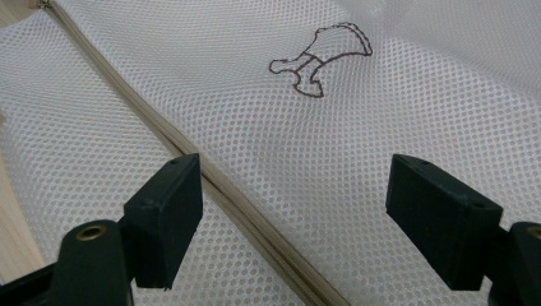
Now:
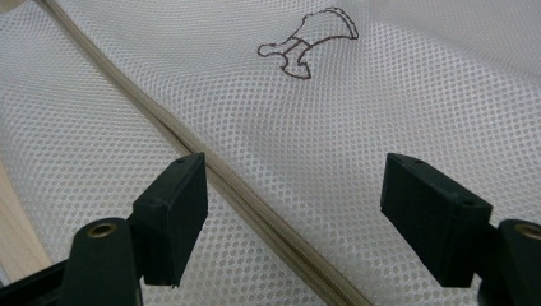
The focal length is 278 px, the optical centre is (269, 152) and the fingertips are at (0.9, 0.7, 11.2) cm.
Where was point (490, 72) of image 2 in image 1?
[502, 89]
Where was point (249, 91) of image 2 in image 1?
[260, 110]
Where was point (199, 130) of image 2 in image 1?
[208, 150]
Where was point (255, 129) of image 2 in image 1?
[267, 150]
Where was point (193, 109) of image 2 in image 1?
[202, 127]
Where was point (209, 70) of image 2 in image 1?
[220, 87]
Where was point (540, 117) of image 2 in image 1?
out of view
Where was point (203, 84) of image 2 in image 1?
[213, 102]
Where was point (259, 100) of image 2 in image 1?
[270, 119]
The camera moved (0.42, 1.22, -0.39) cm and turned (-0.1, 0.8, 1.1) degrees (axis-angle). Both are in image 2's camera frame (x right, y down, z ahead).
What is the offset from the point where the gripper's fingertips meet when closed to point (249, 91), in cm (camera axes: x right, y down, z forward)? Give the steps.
Match in image 1: (260, 110)
Lens distortion: small
Corrected for the turn = (260, 110) rotated by (0.1, -0.8, -1.1) degrees = (255, 110)
Parallax in y = 110 - 91 = 19 px
Pixels from centre = 110 - 152 = -42 px
Depth = (focal length * move down - pixels from centre * move ahead) / parallax = (278 * 1.22 - (-42) * (-0.39)) / 19 = (339.16 - 16.38) / 19 = 322.78 / 19 = 17.0 cm
Right of the camera = (x - centre x) * depth / focal length = (249 - 269) * 17.0 / 278 = -1.2 cm
Down from the camera = (y - centre y) * depth / focal length = (91 - 152) * 17.0 / 278 = -3.7 cm
Offset = (right, down, depth) - fingertips = (-1.2, -3.7, 17.0) - (0.9, 0.7, 11.2) = (-2.1, -4.4, 5.8) cm
Would closing now pinch that exact spot? no
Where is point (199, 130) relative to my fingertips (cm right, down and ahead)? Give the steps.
Match in image 1: (208, 150)
Lens distortion: small
Corrected for the turn = (208, 150) rotated by (0.1, -0.8, -1.1) degrees = (204, 151)
Parallax in y = 151 - 130 = 21 px
Pixels from centre = 151 - 152 = -1 px
Depth = (focal length * move down - pixels from centre * move ahead) / parallax = (278 * 1.22 - (-1) * (-0.39)) / 21 = (339.16 - 0.39) / 21 = 338.77 / 21 = 16.1 cm
Right of the camera = (x - centre x) * depth / focal length = (199 - 269) * 16.1 / 278 = -4.1 cm
Down from the camera = (y - centre y) * depth / focal length = (130 - 152) * 16.1 / 278 = -1.3 cm
Offset = (right, down, depth) - fingertips = (-4.1, -1.3, 16.1) - (0.9, 0.7, 11.2) = (-5.0, -2.0, 4.9) cm
Would closing now pinch that exact spot? no
